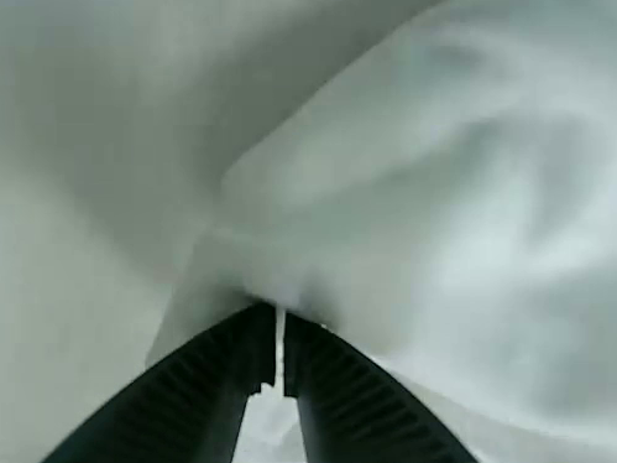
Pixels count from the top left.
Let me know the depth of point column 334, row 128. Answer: 13 cm
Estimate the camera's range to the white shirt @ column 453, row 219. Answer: 13 cm
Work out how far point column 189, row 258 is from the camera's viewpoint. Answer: 16 cm
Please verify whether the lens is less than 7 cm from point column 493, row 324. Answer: no
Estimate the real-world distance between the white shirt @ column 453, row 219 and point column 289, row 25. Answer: 6 cm
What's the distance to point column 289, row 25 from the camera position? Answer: 13 cm
